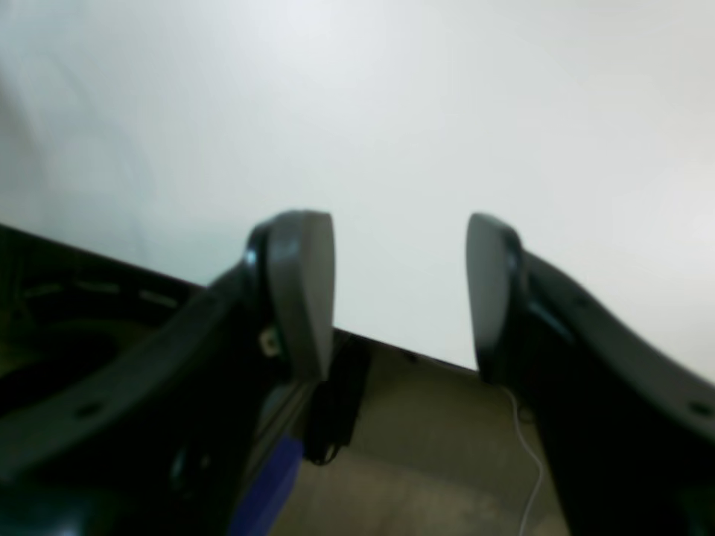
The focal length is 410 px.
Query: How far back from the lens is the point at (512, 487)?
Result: About 97.0 centimeters.
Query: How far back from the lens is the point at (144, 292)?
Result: About 104.9 centimeters.
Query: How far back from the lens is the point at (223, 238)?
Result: About 20.1 centimeters.
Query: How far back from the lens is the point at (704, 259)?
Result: About 17.3 centimeters.
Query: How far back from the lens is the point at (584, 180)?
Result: About 17.7 centimeters.
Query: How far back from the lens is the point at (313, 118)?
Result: About 19.1 centimeters.
